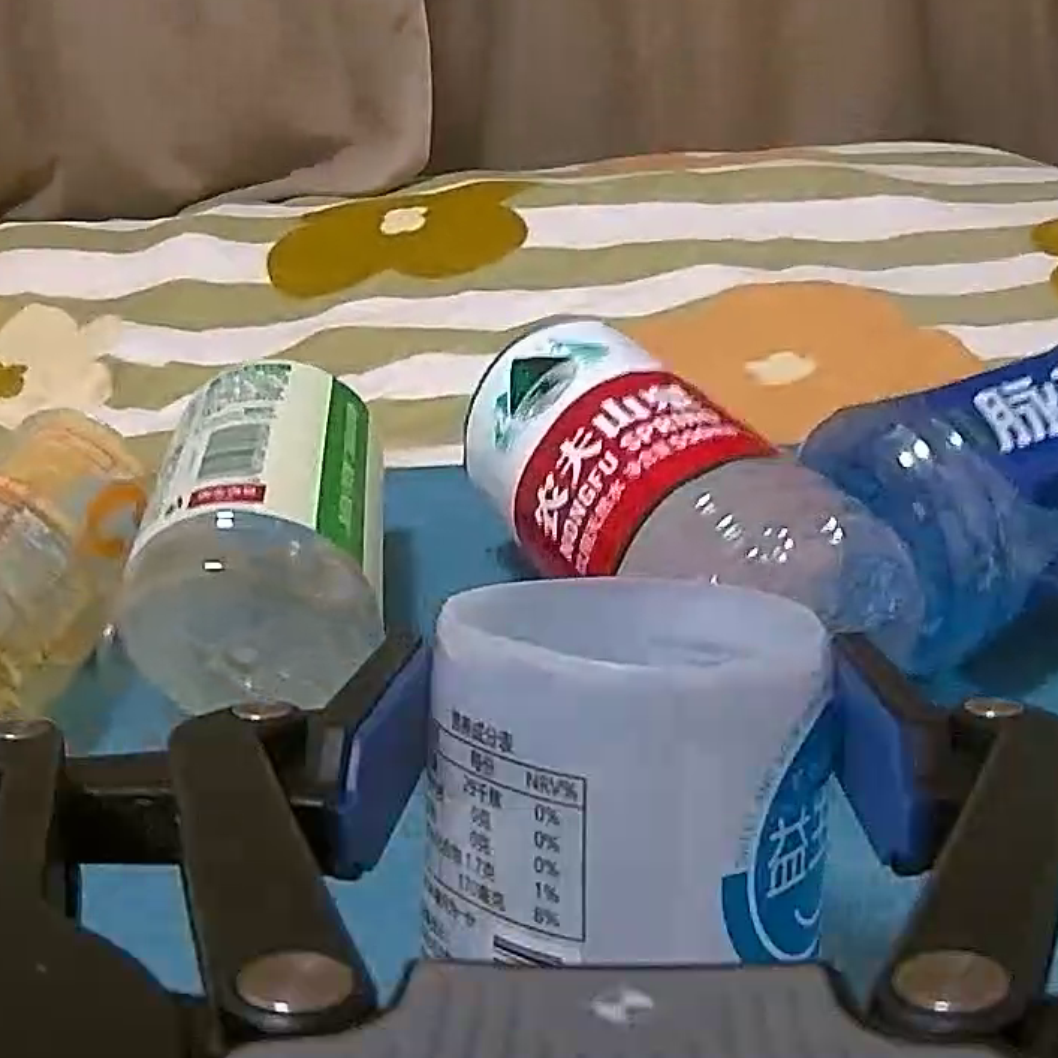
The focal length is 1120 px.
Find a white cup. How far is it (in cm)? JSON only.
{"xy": [630, 772], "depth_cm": 11.0}
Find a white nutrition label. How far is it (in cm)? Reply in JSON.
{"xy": [506, 820], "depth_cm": 11.4}
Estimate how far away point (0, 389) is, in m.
0.897
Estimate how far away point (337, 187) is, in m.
1.250
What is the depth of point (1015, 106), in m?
1.410
